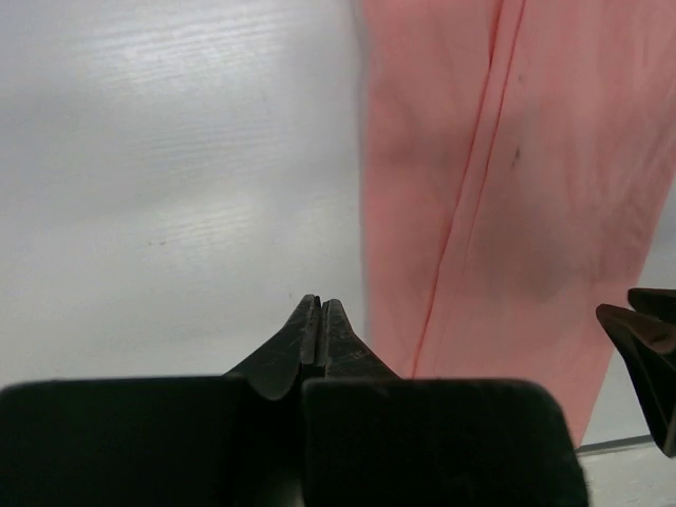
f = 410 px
What depth does the camera see the pink cloth at 475,189 at? A rough figure will do.
=> 23cm
What depth does the camera see the point at 41,473 at? A rough figure will do.
=> 3cm
What depth does the camera see the point at 227,218 at? A rough figure will do.
=> 23cm
What depth does the camera see the point at 343,259 at? A rough figure will do.
=> 25cm
What depth does the camera see the point at 128,190 at? A rough figure will do.
=> 22cm
What depth does the camera see the point at 162,261 at? A rough figure will do.
=> 24cm
how far away is the point at 227,218 from the point at 330,267
A rough figure will do.
=> 7cm
What distance separates the point at 97,249 from the camera? A rough figure will do.
=> 24cm
